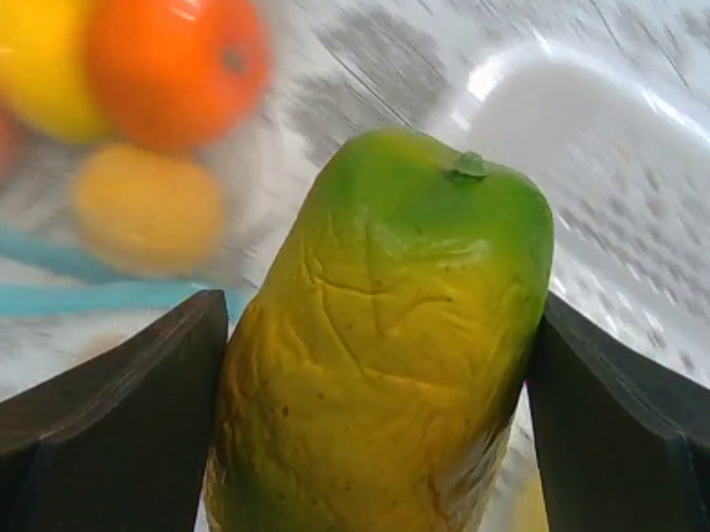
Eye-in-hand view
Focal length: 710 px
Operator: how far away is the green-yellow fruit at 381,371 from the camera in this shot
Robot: Approximately 11.6 cm.
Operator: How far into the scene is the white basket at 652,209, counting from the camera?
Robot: Approximately 29.0 cm.
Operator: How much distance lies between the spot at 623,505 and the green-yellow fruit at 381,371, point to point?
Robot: Approximately 4.2 cm.
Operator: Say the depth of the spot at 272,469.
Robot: Approximately 12.4 cm.
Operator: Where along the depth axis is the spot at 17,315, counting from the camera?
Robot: Approximately 32.6 cm.
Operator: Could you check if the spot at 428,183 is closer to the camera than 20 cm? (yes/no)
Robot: Yes.
